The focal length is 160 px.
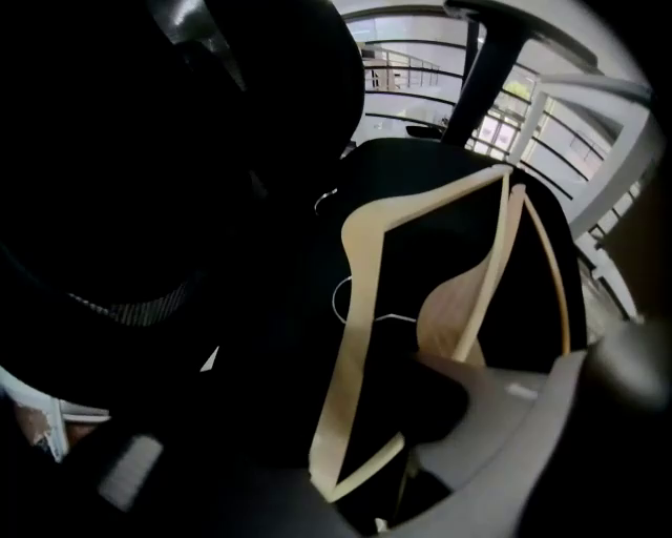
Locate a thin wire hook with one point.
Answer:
(334, 294)

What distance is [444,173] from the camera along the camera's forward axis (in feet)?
0.620

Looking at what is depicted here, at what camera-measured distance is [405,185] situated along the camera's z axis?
193 mm

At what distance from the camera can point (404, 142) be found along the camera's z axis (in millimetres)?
233

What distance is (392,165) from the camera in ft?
0.704

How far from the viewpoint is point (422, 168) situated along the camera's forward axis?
201 millimetres

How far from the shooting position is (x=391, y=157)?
22.3 centimetres

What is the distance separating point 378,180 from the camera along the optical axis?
0.674ft

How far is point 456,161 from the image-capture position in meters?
0.193
